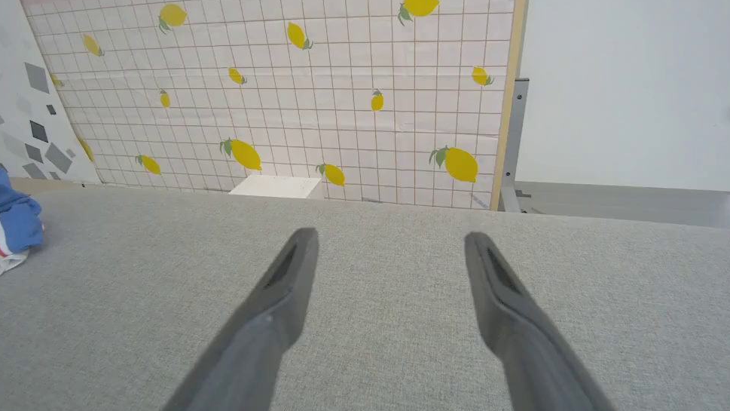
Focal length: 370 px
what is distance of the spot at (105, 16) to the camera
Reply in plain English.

The distance from the camera to the spot at (105, 16) is 927 mm.

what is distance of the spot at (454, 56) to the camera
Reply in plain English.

The distance from the camera to the spot at (454, 56) is 780 mm.

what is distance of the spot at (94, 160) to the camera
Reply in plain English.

The distance from the camera to the spot at (94, 160) is 1192 mm.

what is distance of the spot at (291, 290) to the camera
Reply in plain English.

The distance from the camera to the spot at (291, 290) is 85 mm.

